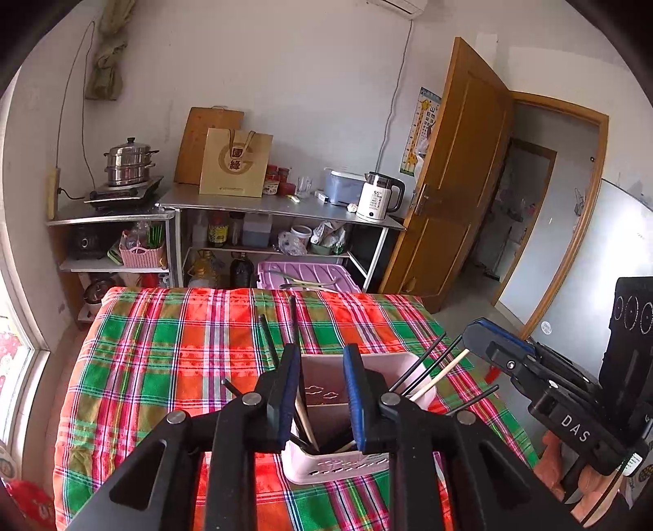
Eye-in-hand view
farther from lens, the spot at pixel column 232, row 165 or the pink holder seen at column 347, row 470 = The spot at pixel column 232, row 165.
farther from lens, the spot at pixel column 247, row 230 or the spot at pixel column 187, row 234 = The spot at pixel column 247, row 230.
farther from lens, the spot at pixel column 372, row 121 or the spot at pixel column 141, row 288 = The spot at pixel column 372, row 121.
